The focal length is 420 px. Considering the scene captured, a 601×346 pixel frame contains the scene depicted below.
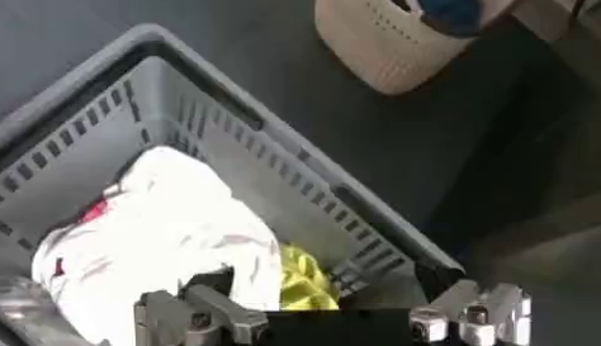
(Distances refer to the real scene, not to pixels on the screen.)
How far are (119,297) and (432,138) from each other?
1.858 feet

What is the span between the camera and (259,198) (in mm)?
523

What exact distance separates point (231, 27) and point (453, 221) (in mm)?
516

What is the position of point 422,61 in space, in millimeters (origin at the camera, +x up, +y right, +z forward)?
(174, 191, 650)

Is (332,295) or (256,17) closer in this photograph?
(332,295)

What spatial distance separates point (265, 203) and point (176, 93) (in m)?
0.167

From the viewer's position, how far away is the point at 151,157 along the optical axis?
0.534 meters

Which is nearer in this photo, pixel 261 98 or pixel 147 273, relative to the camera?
pixel 147 273

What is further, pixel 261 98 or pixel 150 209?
pixel 261 98

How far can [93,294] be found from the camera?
1.444 ft

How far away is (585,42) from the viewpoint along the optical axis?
0.872m

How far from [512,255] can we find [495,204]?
0.378 metres

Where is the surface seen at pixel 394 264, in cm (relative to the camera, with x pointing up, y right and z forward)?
(-9.8, 10.2, 44.8)

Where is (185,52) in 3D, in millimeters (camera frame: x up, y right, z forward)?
(123, -118, 432)

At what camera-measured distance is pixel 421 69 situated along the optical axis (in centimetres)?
68.0

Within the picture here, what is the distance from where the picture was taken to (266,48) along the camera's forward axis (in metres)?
0.756

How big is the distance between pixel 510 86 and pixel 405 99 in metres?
0.256

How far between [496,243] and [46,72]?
0.657m

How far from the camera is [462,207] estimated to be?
0.711 meters

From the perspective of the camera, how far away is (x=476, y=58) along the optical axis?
868 mm

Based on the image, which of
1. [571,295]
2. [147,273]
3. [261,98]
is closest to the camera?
[571,295]

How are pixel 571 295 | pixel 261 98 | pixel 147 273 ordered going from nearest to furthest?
pixel 571 295 → pixel 147 273 → pixel 261 98

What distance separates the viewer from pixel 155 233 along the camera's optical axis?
0.503 metres
